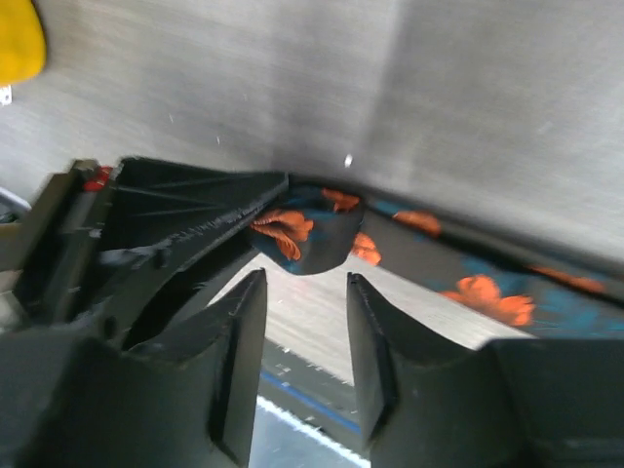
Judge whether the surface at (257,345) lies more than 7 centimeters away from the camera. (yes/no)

yes

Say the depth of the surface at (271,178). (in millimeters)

194 millimeters

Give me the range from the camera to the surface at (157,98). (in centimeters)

22.2 centimeters

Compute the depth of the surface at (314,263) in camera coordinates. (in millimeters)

188 millimeters

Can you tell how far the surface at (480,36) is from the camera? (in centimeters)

13.1 centimeters

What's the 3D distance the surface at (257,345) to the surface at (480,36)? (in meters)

0.128 meters

